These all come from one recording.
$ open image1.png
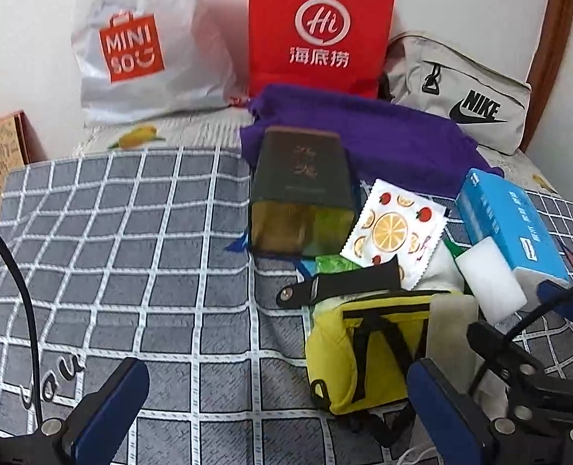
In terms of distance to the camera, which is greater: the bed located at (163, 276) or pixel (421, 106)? pixel (421, 106)
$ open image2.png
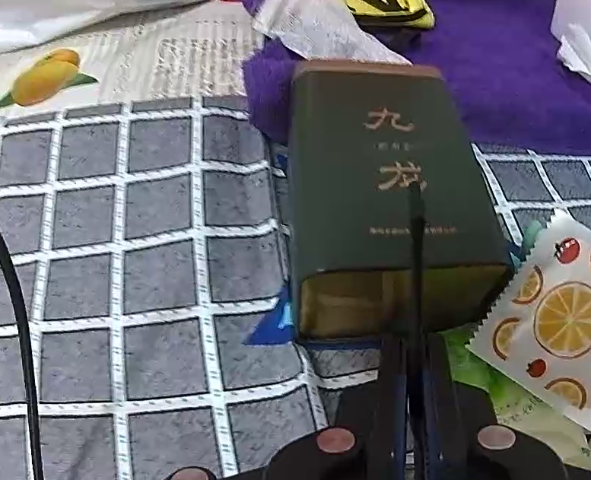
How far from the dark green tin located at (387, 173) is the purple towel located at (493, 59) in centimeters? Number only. 23.6
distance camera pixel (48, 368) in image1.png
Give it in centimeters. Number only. 16.0
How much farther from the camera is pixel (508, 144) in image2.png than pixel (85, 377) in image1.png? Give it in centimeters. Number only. 10.6
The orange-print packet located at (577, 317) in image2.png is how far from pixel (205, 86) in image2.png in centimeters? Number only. 26.3
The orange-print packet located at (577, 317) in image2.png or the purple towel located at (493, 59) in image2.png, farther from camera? purple towel
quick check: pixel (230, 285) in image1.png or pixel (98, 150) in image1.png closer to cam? pixel (230, 285) in image1.png
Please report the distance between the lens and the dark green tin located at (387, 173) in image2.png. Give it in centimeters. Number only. 17.4
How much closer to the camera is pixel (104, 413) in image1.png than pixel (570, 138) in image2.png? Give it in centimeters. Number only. 20.0
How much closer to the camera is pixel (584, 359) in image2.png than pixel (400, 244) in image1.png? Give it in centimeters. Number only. 6.4
